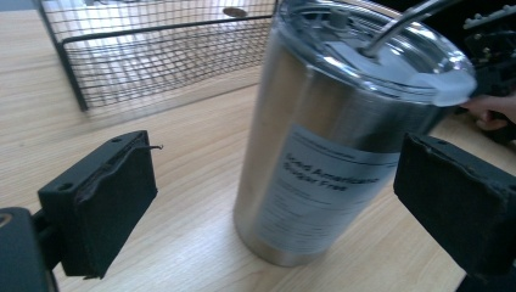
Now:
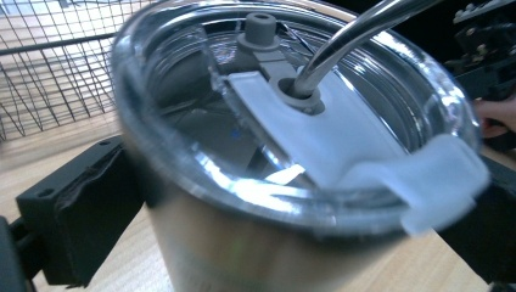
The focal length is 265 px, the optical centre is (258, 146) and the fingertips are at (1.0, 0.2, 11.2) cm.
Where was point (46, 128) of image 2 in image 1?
[120, 100]
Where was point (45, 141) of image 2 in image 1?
[120, 110]
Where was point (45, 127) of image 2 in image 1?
[119, 99]
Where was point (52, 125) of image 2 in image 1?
[124, 99]
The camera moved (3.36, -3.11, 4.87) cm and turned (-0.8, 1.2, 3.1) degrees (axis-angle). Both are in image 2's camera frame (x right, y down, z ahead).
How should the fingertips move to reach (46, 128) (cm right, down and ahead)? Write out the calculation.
Same point in image 1: (120, 100)
Lens distortion: small
Without the rotation = (120, 100) rotated by (0.8, -1.2, -3.1) degrees = (110, 103)
Disparity in x = 110 - 46 = 64 px
Pixels from centre = 110 - 258 = -148 px
Depth = (focal length × move right - pixels from centre × move ahead) / disparity = (265 × 3.36 - (-148) × 4.87) / 64 = (890.4 - (-720.76)) / 64 = 1611.16 / 64 = 25.2 cm
Right of the camera = (x - centre x) × depth / focal length = (46 - 258) × 25.2 / 265 = -20.2 cm
Down from the camera = (y - centre y) × depth / focal length = (128 - 146) × 25.2 / 265 = -1.7 cm
From the fingertips = (right, down, depth) - fingertips = (-20.2, -1.7, 25.2) - (1.0, 0.2, 11.2) = (-21.2, -1.9, 14.0) cm
Would closing now pinch that exact spot? no
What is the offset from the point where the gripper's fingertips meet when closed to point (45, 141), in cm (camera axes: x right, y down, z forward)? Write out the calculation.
Same point in image 1: (120, 110)
Lens distortion: small
Without the rotation = (120, 110) rotated by (0.8, -1.2, -3.1) degrees = (111, 114)
Disparity in x = 111 - 45 = 66 px
Pixels from centre = 111 - 258 = -147 px
Depth = (focal length × move right - pixels from centre × move ahead) / disparity = (265 × 3.36 - (-147) × 4.87) / 66 = (890.4 - (-715.89)) / 66 = 1606.29 / 66 = 24.3 cm
Right of the camera ≈ -19.7 cm
Down from the camera ≈ -0.4 cm
From the fingertips = (right, down, depth) - fingertips = (-19.7, -0.4, 24.3) - (1.0, 0.2, 11.2) = (-20.7, -0.6, 13.1) cm
Would closing now pinch that exact spot? no
